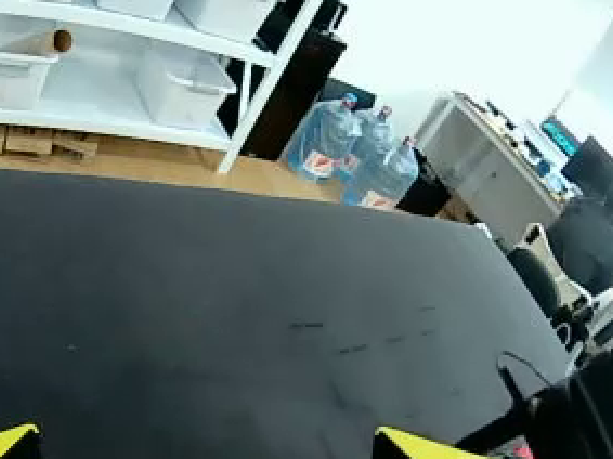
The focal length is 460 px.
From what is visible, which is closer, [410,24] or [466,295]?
[466,295]

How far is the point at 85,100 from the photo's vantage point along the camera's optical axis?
1482 millimetres

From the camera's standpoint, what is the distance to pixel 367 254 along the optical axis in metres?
0.585

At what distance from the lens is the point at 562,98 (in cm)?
316.9

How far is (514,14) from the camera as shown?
2629mm

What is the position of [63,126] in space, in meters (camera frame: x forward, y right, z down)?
(1.385, -0.816, -0.374)

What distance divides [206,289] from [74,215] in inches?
5.27

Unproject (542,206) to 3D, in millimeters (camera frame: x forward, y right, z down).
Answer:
(2940, 1697, -188)

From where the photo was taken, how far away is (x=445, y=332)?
1.841 ft

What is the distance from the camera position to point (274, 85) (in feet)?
5.812

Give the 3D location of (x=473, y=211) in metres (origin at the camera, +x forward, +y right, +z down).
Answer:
(3.421, 1.319, -0.159)

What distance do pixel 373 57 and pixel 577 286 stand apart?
1620mm

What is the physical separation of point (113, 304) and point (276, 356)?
143 millimetres

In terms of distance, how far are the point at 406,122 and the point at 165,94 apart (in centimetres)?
183.4

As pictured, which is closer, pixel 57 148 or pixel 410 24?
pixel 57 148

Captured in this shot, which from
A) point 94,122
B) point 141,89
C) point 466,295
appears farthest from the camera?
point 141,89

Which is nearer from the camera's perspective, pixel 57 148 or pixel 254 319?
pixel 254 319

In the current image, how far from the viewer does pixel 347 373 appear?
1.342ft

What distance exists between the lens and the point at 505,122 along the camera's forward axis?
281.8 cm

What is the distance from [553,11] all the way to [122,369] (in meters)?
3.558

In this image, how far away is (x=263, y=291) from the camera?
0.425m

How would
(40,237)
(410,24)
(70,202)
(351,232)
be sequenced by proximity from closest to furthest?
(40,237)
(70,202)
(351,232)
(410,24)

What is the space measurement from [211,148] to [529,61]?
254.9 cm
